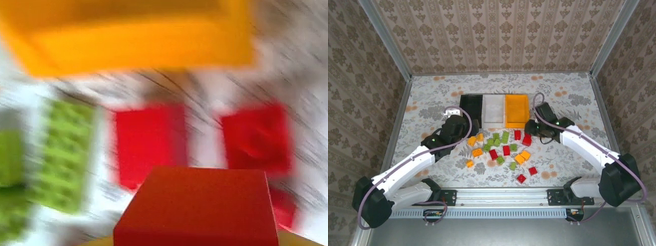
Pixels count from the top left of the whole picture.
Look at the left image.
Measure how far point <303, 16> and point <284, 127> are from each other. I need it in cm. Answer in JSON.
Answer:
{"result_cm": 5.9}
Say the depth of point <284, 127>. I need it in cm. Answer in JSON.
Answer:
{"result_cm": 17.0}
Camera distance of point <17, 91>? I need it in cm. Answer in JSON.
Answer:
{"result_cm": 25.4}
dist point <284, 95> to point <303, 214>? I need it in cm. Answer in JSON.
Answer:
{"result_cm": 6.0}
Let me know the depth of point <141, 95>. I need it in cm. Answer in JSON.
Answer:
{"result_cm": 22.1}
